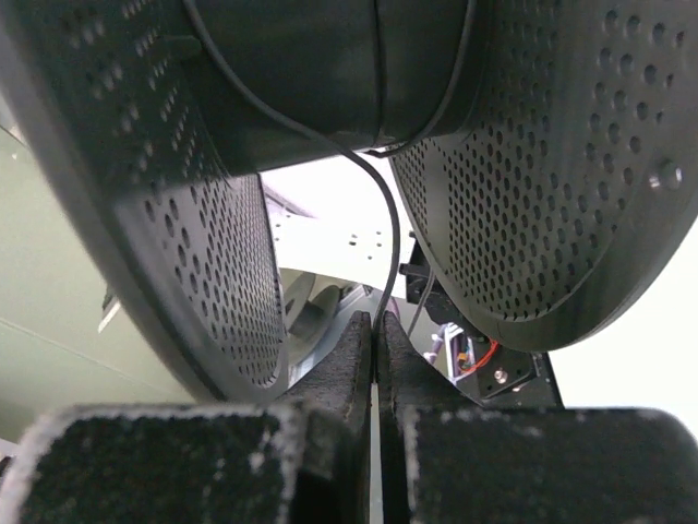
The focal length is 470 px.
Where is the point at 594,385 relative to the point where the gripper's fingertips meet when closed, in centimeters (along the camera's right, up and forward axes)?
(21.8, -9.6, 26.7)

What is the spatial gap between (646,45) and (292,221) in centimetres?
48.0

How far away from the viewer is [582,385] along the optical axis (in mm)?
427

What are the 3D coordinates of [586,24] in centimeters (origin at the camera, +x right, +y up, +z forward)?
(4.4, 4.4, 8.3)

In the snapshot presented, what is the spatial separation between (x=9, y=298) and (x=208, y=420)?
1.842 metres

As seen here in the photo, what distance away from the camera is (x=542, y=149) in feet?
0.357

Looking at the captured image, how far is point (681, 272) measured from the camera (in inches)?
15.99

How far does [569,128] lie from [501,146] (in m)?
0.028

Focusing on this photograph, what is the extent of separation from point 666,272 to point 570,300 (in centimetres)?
39.0

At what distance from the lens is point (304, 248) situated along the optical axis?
1.735ft

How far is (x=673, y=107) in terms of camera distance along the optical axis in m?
0.071

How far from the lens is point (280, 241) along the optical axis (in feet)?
1.757

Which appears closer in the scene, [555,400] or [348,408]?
[348,408]

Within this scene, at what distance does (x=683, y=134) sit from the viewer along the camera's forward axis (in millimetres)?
70

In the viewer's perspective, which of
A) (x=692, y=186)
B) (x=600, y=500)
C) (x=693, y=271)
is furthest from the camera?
(x=693, y=271)

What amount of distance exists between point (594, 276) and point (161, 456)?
0.098 meters

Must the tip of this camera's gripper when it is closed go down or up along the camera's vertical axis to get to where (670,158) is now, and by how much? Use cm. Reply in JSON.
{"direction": "up", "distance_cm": 3.5}

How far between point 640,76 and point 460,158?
7.5cm

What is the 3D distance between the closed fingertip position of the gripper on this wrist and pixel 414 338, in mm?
550

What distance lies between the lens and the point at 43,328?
1579mm

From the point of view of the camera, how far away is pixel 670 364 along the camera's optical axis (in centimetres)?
37.1

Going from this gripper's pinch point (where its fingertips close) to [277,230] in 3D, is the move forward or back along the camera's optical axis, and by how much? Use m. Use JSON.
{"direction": "forward", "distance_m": 0.388}

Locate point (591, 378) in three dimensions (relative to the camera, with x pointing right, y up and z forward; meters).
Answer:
(0.227, -0.109, 0.422)

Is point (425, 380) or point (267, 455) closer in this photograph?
point (267, 455)

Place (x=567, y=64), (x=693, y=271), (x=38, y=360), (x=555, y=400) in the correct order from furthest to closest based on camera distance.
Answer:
(x=38, y=360)
(x=555, y=400)
(x=693, y=271)
(x=567, y=64)

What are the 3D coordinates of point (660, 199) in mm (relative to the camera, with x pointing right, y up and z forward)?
(55, 11, 79)

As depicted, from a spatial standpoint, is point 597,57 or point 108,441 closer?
point 108,441
